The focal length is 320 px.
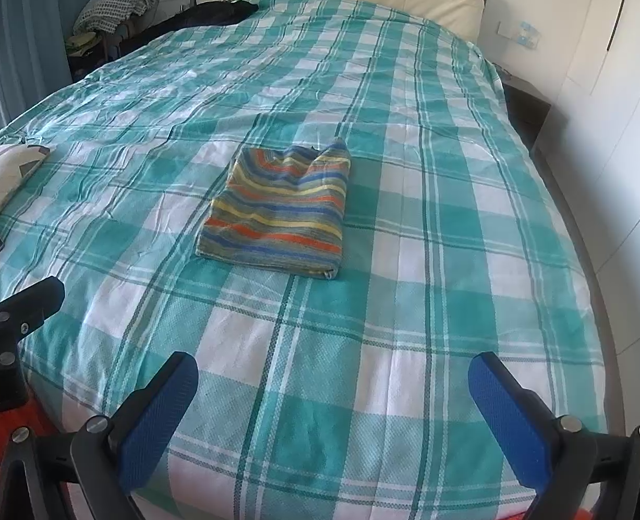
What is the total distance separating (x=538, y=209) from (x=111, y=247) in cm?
72.8

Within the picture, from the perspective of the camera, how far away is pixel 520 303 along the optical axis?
38.1cm

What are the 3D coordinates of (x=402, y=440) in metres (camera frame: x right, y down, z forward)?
(0.081, 0.178, 0.275)

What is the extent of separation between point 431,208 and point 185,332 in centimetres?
39.8

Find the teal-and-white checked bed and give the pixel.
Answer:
[379, 348]

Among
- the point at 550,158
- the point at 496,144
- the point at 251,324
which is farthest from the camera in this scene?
the point at 550,158

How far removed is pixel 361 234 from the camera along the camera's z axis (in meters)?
0.45

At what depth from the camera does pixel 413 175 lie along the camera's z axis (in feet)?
1.77

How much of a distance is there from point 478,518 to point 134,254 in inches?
20.86

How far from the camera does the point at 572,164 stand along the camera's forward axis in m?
1.23

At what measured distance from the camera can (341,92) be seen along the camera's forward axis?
2.648 ft

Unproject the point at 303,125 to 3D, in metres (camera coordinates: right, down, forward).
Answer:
(-0.035, -0.274, 0.617)

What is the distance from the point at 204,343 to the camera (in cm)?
32.5

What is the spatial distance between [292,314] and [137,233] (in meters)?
0.27

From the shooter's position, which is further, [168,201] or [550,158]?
[550,158]

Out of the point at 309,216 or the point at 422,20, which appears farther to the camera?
the point at 422,20

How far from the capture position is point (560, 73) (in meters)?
1.28

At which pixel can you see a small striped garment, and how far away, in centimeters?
(283, 212), 44.0 centimeters

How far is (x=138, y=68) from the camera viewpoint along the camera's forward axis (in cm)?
98.3
